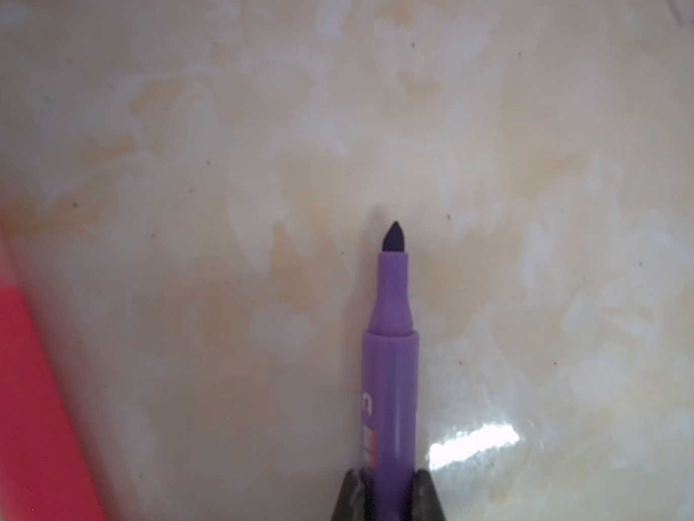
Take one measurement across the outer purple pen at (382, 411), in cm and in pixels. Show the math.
Real size ≈ 1.4 cm
Opposite edges: (362, 411), (415, 412)
Size in the image = √((415 - 362)² + (412 - 411)²) = 53 px
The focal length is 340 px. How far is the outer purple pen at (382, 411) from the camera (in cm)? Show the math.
Distance = focal length × real size / size in the image = 340 × 1.4 / 53 = 9.0 cm
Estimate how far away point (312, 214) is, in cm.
9.2
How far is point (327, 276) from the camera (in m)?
0.094
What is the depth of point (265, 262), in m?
0.092
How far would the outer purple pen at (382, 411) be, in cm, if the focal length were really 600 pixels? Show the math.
Distance = focal length × real size / size in the image = 600 × 1.4 / 53 = 15.8 cm
